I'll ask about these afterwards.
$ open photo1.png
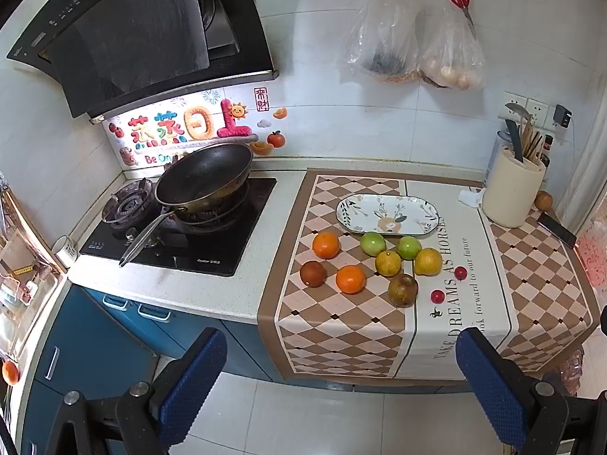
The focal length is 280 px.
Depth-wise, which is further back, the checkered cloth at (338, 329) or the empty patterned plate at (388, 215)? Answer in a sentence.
The empty patterned plate lies farther out.
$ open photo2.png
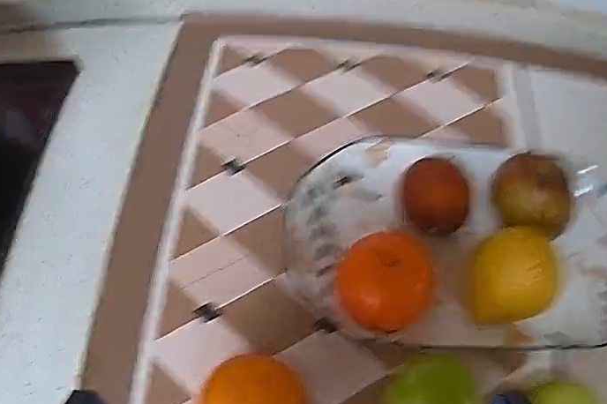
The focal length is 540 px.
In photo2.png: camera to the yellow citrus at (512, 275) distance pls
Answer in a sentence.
It's about 31.1 cm away.
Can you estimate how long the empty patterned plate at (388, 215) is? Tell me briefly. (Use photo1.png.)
Roughly 28.2 cm.
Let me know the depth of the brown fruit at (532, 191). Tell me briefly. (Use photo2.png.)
33.6 cm from the camera.
